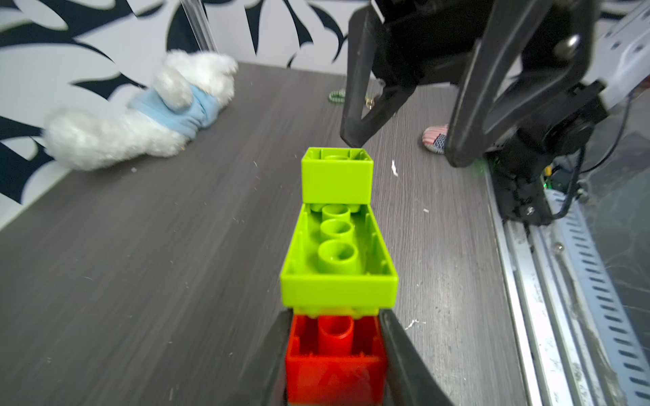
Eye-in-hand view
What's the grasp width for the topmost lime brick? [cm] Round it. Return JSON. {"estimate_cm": 3}
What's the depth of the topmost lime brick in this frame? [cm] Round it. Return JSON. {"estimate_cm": 9}
